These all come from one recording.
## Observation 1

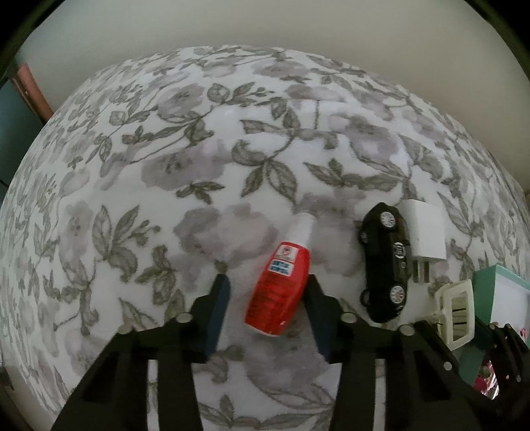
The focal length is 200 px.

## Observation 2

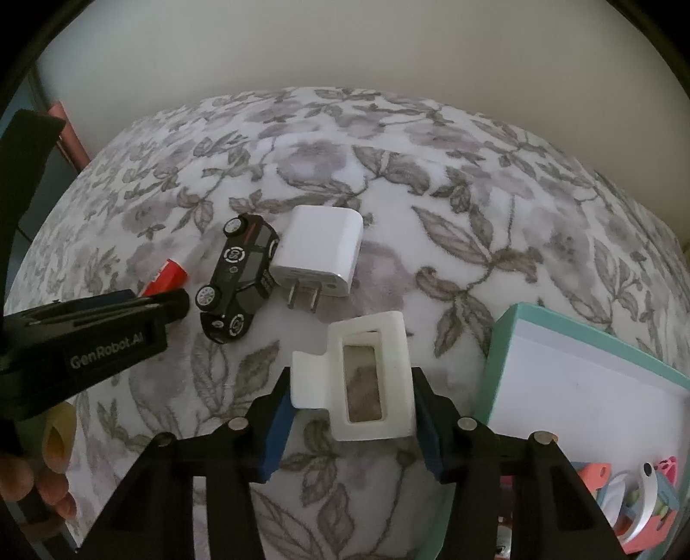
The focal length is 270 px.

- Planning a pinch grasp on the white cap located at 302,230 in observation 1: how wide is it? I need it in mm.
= 14
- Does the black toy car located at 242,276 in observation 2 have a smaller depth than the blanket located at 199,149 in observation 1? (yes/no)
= Yes.
